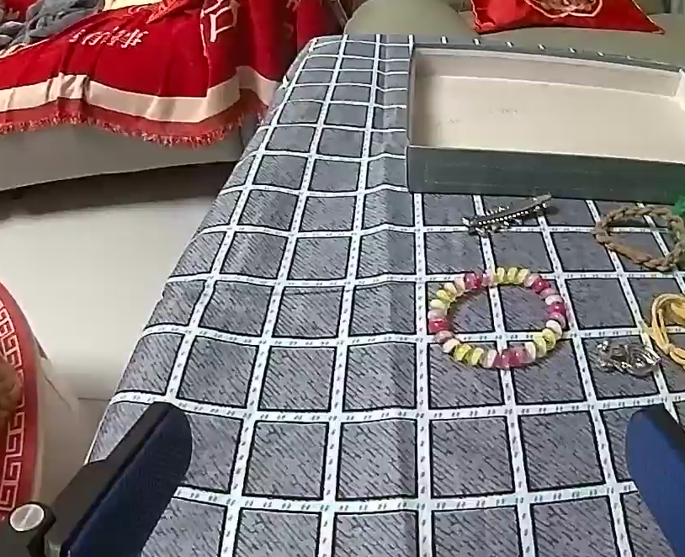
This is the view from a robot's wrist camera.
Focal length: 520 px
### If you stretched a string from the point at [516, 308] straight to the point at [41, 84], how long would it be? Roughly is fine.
Estimated: 1169mm.

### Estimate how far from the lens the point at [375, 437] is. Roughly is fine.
Estimated at 216mm.

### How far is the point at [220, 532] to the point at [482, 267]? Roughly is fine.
I get 194mm.

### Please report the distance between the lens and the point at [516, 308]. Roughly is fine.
Its depth is about 260mm.

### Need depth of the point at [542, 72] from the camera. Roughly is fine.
457mm.

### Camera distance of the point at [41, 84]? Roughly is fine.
It's about 991mm away.

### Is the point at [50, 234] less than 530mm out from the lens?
No

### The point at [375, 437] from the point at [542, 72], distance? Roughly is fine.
Approximately 406mm.

